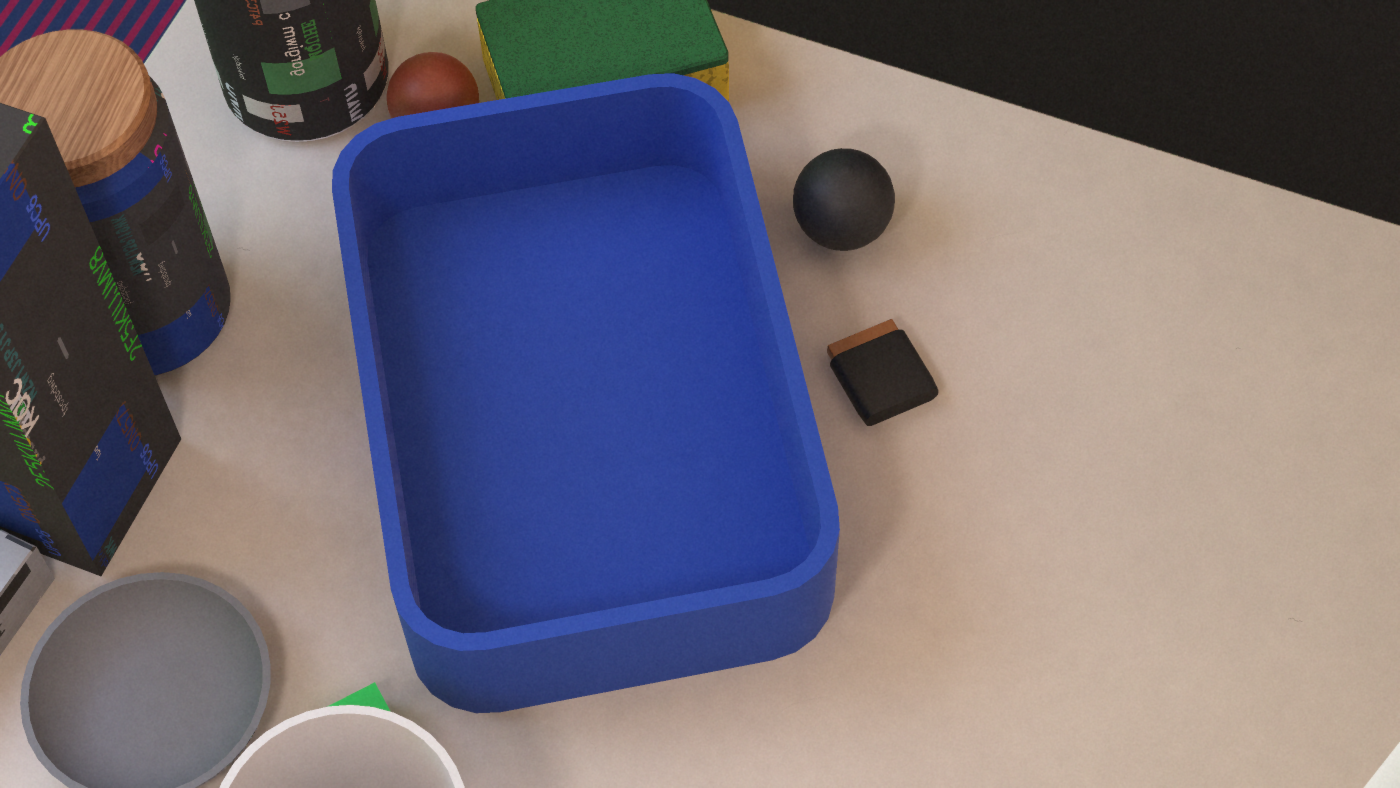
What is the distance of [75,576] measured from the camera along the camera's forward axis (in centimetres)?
92.1

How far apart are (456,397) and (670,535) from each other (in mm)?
109

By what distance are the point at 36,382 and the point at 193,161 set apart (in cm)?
22.7

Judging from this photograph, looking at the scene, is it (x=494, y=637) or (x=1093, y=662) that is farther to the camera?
(x=1093, y=662)

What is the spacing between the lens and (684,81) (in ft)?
3.172

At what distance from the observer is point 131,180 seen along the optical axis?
859 mm

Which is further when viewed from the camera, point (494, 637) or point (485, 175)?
point (485, 175)

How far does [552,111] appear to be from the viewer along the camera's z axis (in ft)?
3.170

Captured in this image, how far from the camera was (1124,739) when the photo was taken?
88.0 cm

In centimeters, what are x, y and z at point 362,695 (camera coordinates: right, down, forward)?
(-12.6, 11.3, 87.4)

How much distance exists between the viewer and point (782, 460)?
939 millimetres

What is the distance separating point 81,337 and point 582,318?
22.0 cm

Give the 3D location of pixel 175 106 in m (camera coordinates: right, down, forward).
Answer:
(-0.232, -0.127, 1.037)

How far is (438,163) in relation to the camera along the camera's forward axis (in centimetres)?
98.1

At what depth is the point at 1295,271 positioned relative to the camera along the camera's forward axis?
98.4 centimetres

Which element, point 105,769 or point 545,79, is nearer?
point 105,769

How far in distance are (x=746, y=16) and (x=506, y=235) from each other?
53.2 cm
